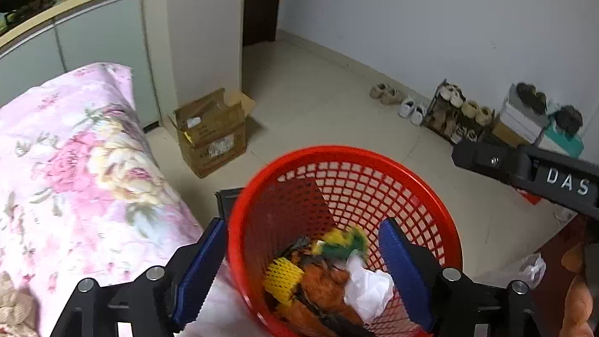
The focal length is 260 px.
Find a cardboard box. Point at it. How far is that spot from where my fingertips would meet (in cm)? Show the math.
Where the fingertips would meet: at (300, 225), depth ~ 13.1 cm
Cardboard box: at (213, 135), depth ~ 95.7 cm
Forward = object depth - fingertip depth = 95.7 - 13.1 = 82.6 cm
Right of the fingertips ~ -33.5 cm
Down from the fingertips ~ -12.1 cm
Distance = sqrt(forward**2 + right**2 + down**2) = sqrt(82.6**2 + (-33.5)**2 + (-12.1)**2) = 90.0 cm
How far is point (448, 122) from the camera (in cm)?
139.9
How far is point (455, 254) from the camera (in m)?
0.20
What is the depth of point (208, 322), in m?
0.12
